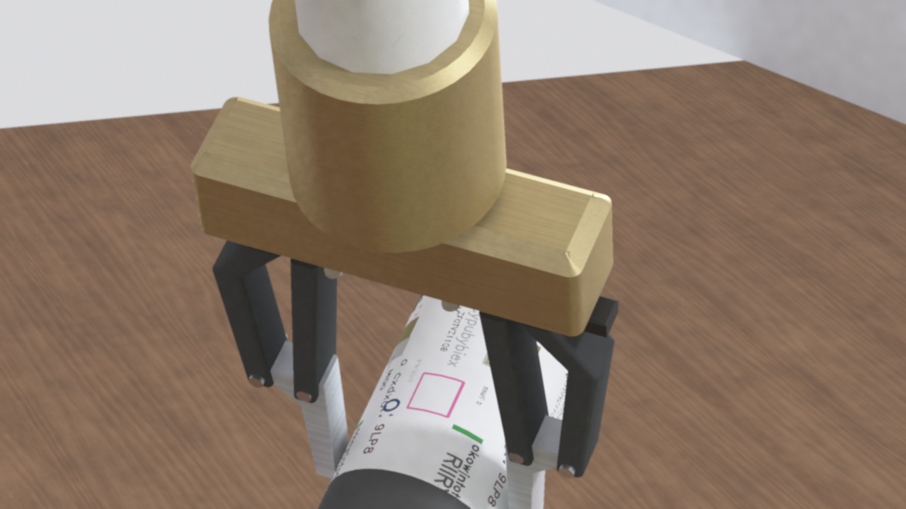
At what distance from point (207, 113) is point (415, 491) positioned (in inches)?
153.70

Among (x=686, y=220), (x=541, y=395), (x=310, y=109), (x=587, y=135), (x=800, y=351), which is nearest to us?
(x=310, y=109)

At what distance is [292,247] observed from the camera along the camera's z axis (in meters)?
0.948

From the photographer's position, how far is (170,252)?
4.373 meters

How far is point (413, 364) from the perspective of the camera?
3.433 feet

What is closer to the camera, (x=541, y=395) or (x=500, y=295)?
(x=500, y=295)

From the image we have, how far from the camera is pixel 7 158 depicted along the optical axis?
4.698m

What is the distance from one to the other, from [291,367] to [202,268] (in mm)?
3317

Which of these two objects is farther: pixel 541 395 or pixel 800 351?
pixel 800 351

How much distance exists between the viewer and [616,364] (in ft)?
13.328

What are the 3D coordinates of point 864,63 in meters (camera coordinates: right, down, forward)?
(0.579, -0.269, 4.972)

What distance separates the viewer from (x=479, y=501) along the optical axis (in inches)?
40.24

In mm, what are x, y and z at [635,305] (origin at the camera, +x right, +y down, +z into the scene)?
(219, 62, 4240)

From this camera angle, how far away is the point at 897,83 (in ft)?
16.152

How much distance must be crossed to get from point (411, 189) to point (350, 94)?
38 millimetres

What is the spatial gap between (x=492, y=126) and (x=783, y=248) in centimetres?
356.7

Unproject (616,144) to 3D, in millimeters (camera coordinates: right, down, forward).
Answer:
(223, -150, 4811)

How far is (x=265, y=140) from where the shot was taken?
0.938 m

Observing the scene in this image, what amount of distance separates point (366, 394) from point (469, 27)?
309.7 centimetres

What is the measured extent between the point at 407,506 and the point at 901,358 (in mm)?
3136

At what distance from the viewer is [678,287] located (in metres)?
4.302

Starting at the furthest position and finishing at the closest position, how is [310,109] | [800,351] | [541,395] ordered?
1. [800,351]
2. [541,395]
3. [310,109]
